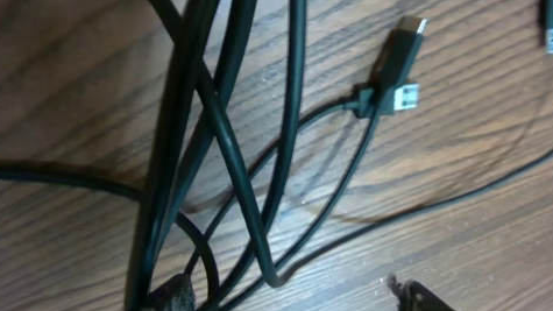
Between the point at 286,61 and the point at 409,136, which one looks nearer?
the point at 286,61

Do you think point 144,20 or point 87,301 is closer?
point 144,20

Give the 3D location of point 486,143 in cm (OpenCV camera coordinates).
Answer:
(11.9, -0.7, 20.7)

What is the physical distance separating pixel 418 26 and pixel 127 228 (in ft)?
0.515

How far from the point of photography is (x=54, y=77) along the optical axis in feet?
0.459

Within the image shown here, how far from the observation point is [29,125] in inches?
5.71

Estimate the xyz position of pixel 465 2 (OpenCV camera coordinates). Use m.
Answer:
(0.085, -0.069, 0.166)

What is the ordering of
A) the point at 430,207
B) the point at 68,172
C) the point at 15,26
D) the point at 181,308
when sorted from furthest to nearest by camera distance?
the point at 430,207 → the point at 68,172 → the point at 15,26 → the point at 181,308

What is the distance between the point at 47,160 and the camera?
0.152m

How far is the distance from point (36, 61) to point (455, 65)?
6.92 inches

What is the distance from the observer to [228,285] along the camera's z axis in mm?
199

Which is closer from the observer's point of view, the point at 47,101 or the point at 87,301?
the point at 47,101

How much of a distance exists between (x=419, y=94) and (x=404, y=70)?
2.5cm

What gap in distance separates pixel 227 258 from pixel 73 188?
0.079m

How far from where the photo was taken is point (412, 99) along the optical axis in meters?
0.175

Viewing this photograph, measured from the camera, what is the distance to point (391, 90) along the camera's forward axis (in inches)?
6.51

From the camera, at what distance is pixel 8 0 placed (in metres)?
0.127

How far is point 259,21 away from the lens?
0.485ft

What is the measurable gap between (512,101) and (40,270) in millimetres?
248

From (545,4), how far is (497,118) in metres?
0.059

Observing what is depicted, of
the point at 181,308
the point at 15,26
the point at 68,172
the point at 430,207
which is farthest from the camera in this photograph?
the point at 430,207

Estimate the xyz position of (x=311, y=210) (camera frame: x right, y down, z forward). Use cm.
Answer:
(1.8, 2.8, 19.6)

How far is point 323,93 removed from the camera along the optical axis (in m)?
0.168
